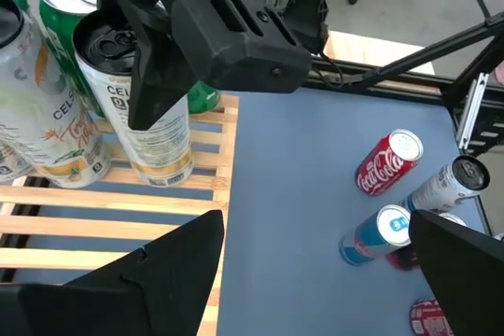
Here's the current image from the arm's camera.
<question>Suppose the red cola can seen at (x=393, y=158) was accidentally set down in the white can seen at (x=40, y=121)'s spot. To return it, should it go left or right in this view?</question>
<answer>Right.</answer>
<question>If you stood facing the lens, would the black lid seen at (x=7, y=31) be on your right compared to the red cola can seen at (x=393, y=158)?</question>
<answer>Yes.</answer>
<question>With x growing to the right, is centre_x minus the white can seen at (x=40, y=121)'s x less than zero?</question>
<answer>No.</answer>
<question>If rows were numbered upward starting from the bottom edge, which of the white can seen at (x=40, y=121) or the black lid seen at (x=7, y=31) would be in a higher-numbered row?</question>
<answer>The black lid.</answer>
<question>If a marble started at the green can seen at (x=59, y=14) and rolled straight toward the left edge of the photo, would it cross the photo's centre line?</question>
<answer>No.</answer>
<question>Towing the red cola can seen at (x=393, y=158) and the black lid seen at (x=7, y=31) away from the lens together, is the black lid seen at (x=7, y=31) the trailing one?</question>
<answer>Yes.</answer>
